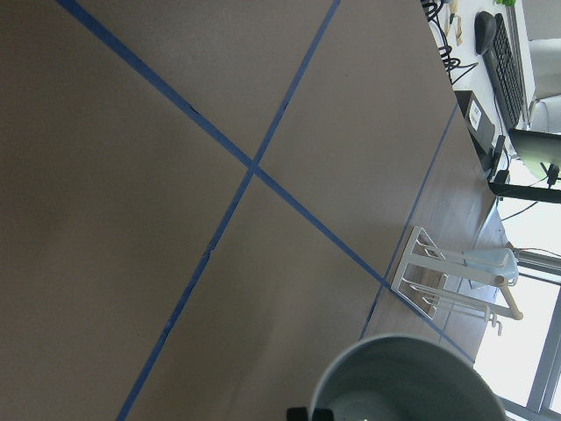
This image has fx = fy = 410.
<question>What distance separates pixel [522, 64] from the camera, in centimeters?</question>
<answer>approximately 138.7 cm</answer>
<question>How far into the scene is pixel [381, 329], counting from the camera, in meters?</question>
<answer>approximately 0.758 m</answer>
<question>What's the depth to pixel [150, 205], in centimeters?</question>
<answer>approximately 36.5 cm</answer>
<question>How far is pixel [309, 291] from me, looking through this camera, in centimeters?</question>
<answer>approximately 56.8 cm</answer>
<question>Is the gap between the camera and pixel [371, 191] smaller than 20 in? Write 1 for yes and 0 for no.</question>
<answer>0</answer>
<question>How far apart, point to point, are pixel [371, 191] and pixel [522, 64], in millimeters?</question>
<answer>approximately 1121 mm</answer>
